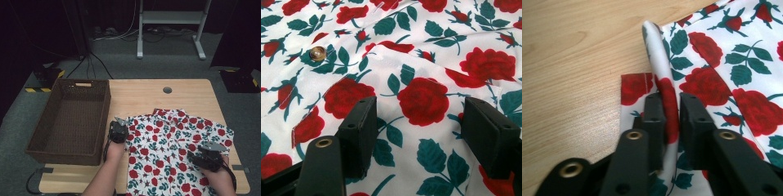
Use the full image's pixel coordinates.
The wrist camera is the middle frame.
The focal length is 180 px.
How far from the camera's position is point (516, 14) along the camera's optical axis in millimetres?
155

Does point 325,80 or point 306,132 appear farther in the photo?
point 325,80

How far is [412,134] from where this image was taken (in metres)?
0.107

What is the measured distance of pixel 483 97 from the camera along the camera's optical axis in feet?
0.374

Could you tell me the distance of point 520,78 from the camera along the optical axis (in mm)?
122

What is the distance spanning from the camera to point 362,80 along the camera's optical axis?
0.129 m

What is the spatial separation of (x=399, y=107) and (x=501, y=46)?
0.098m

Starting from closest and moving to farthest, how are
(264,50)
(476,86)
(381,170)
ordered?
(381,170)
(476,86)
(264,50)

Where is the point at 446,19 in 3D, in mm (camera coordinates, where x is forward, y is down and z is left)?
(158, -71, -50)

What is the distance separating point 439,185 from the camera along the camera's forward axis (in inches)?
3.69

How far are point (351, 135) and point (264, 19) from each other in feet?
0.560

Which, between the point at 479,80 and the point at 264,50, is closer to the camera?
the point at 479,80

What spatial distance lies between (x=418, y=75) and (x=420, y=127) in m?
0.038

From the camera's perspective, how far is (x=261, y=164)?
0.102 metres

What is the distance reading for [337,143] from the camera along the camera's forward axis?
0.065 m

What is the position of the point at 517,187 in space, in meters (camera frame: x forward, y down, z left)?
(0.060, 0.032, -0.045)

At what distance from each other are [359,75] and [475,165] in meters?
0.093

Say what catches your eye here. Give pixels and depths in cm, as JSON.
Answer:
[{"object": "button", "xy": [317, 52], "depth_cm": 14.1}]
